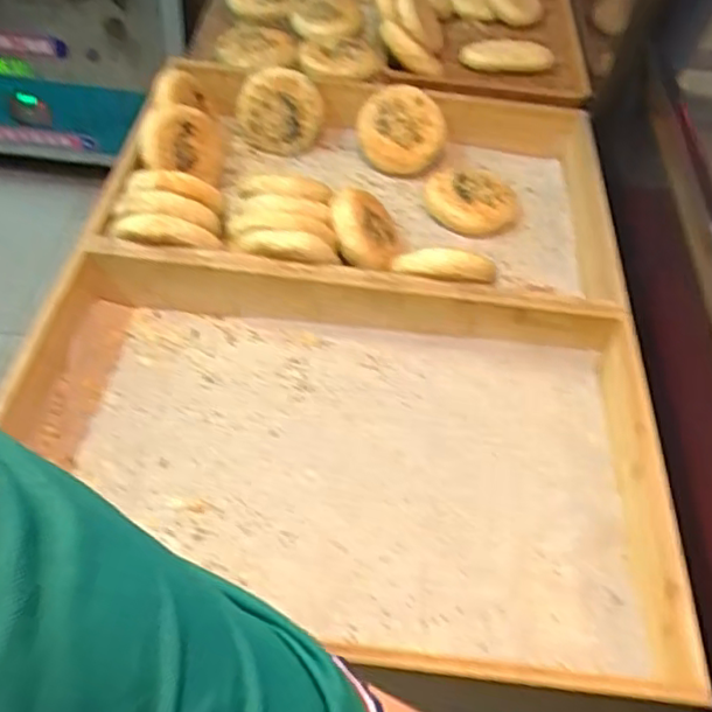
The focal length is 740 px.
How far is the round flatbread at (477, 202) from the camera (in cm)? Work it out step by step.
Endpoints: (424, 202), (519, 203)
Physical span: about 13.0 cm
Apparent span = sqrt((519 - 424)^2 + (203 - 202)^2) = 95 px
Distance = focal length * physical span / apparent span = 740 * 13.0 / 95 = 101.3 cm
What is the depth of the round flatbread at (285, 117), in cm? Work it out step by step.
Endpoints: (235, 111), (324, 111)
Physical span: about 13.3 cm
Apparent span = 324 - 235 = 89 px
Distance = focal length * physical span / apparent span = 740 * 13.3 / 89 = 110.6 cm
